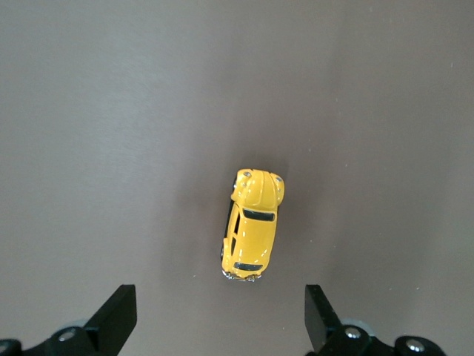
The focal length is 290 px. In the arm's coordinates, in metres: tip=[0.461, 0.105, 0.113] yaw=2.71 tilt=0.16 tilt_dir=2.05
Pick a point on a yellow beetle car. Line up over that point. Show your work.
Yellow beetle car: pixel (257, 196)
Where the gripper would land: (212, 221)
Offset right in the picture ≈ 0.040 m
Offset up in the picture ≈ 0.030 m
Picture right, in the arm's axes = (cos(yaw), sin(yaw)) = (cos(2.71), sin(2.71)) = (-0.908, 0.418)
Picture up, in the arm's axes = (-sin(yaw), cos(yaw)) = (-0.418, -0.908)
Move = offset right · picture right + offset up · picture up = 0.040 · (-0.908, 0.418) + 0.030 · (-0.418, -0.908) = (-0.049, -0.011) m
Target = tip + move = (0.461, 0.105) + (-0.049, -0.011) = (0.412, 0.094) m
Distance to move = √((-0.049)² + (-0.011)²) = 0.050 m
Lined up before the move (within 0.02 m)? 0.050 ≥ 0.02, so no
